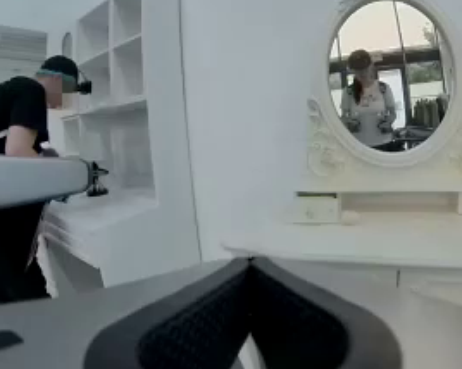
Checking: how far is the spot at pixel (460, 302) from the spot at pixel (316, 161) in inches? Looks like 26.2 inches.
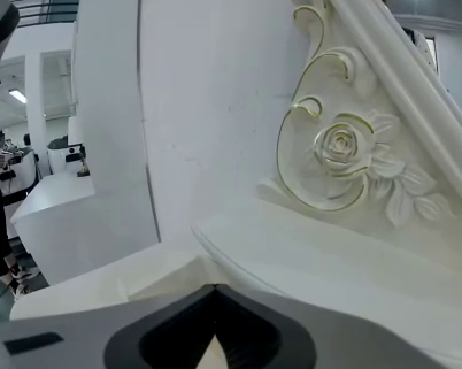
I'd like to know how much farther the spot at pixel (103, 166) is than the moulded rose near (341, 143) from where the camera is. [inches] Roughly 17.3 inches farther from the camera.
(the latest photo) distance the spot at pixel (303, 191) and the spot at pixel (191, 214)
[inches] About 16.0 inches, straight-line.
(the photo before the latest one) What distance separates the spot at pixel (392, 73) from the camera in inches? Depth: 30.6 inches.
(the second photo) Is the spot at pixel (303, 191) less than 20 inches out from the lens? yes
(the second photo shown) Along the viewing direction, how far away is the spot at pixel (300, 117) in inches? Roughly 7.9 inches from the viewpoint.
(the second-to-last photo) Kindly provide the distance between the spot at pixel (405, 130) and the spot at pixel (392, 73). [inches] My estimate is 8.4 inches.
